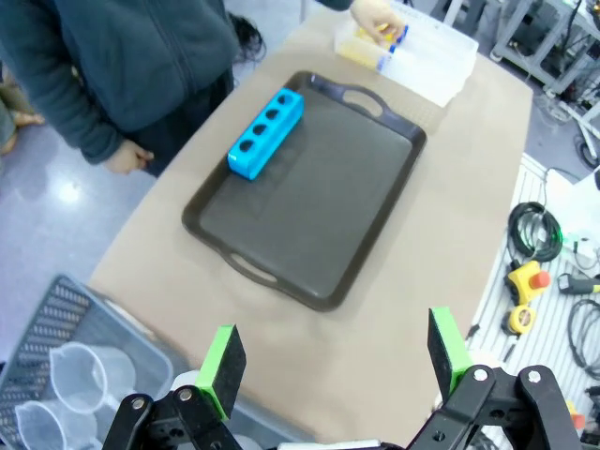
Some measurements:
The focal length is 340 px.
point (364,112) to the tray seen at (309,187) dist (millimetres) = 200
Euclidean distance point (430,81) to the rack seen at (266,132) (millimetres) = 356
point (430,81) distance from lens (millimetres) = 611
the rack seen at (266,132) depth (millimetres) = 538
the tray seen at (309,187) distance from viewpoint (millimetres) = 573
depth reading for point (352,103) (millimetres) = 636
point (30,323) depth (millimetres) = 351
